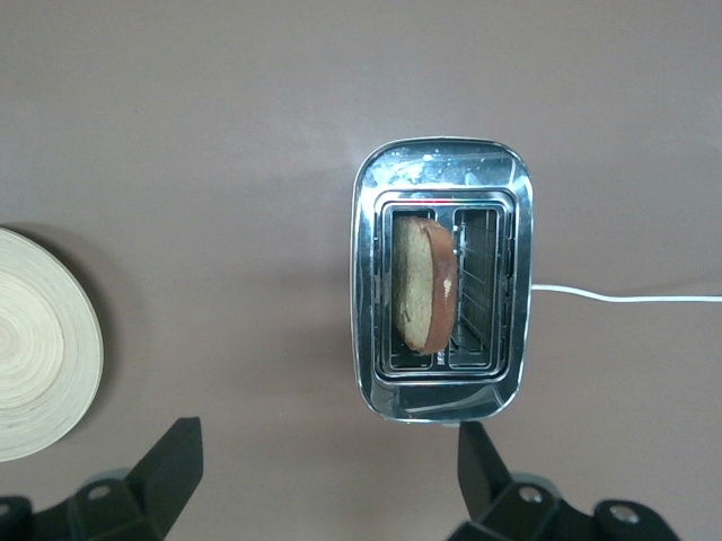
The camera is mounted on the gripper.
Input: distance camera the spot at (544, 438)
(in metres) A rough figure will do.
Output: 0.59 metres.
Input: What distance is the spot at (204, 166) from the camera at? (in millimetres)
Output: 529 millimetres.
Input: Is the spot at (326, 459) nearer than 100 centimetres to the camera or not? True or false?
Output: True.
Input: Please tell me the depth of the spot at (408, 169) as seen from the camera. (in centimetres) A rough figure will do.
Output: 36 centimetres.
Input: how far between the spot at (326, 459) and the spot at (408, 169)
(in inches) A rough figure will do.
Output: 17 inches.
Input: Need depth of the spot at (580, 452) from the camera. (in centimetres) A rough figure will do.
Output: 59 centimetres.
